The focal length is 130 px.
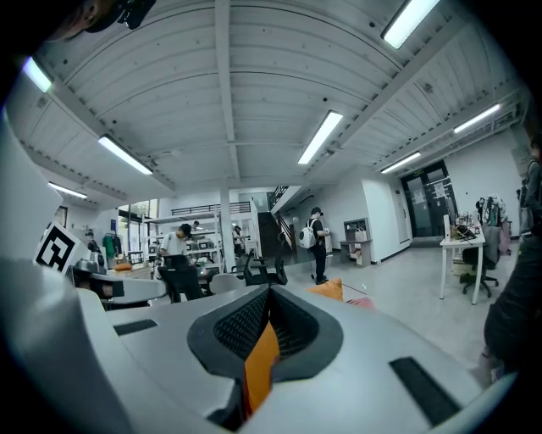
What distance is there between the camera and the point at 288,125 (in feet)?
5.791

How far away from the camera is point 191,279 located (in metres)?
1.260

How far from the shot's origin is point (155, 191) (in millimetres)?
2841

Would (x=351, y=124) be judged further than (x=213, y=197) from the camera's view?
No

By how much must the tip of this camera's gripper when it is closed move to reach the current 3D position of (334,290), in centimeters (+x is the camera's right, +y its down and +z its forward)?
(21.4, 17.6, 26.3)

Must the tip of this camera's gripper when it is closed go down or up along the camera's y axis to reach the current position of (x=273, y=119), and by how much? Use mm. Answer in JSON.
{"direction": "up", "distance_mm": 1580}

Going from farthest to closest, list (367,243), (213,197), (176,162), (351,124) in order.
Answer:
(213,197) → (367,243) → (176,162) → (351,124)

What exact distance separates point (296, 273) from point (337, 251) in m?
1.774

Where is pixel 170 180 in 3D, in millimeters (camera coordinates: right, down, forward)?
(-2622, -1073, 2727)

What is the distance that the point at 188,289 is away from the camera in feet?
4.189

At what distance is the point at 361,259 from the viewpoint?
285.3 centimetres

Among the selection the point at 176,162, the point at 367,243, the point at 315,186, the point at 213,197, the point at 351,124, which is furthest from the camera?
the point at 213,197

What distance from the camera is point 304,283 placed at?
2.722 m

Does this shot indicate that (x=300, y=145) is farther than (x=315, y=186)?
No

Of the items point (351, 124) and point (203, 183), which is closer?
point (351, 124)

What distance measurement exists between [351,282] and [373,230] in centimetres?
162.0

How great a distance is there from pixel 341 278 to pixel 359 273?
0.484 m

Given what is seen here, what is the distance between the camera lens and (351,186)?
3391mm

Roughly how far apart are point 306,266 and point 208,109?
4.084 m

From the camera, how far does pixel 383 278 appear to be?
1.944 meters

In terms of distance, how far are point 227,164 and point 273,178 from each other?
1378 mm

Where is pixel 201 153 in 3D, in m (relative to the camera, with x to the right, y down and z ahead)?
(-1.355, -1.300, 2.107)

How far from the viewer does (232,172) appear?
3.014m

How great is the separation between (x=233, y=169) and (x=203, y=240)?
5.975 feet

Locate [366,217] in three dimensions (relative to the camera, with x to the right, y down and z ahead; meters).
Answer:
(2.591, -0.109, 3.028)

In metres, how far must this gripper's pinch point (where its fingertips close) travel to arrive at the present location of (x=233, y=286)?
1.636

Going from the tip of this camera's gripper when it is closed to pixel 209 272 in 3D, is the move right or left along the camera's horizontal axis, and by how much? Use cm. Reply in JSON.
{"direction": "left", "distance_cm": 98.8}
